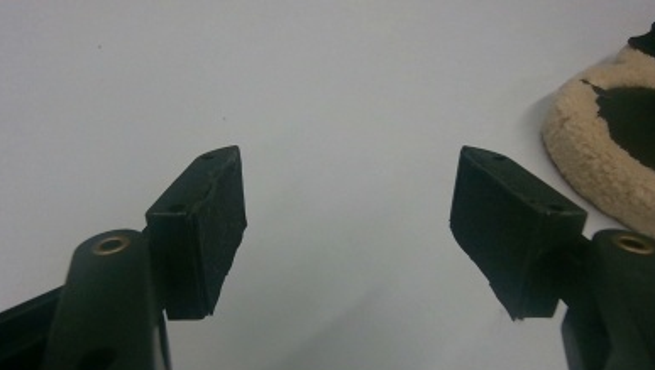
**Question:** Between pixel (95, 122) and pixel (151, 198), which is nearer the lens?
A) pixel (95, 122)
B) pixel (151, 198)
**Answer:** B)

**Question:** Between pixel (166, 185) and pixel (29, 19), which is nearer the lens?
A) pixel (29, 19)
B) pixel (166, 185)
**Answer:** B)

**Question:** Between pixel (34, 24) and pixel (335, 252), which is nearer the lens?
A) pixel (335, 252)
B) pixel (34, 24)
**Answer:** A)

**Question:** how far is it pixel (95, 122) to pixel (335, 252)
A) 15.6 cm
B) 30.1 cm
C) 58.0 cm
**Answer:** A)

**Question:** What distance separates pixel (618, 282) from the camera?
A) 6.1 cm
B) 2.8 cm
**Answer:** A)

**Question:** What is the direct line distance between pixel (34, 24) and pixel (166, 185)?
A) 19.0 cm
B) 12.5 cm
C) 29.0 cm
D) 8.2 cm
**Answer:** A)

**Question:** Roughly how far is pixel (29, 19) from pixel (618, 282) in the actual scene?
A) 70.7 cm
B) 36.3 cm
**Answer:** B)

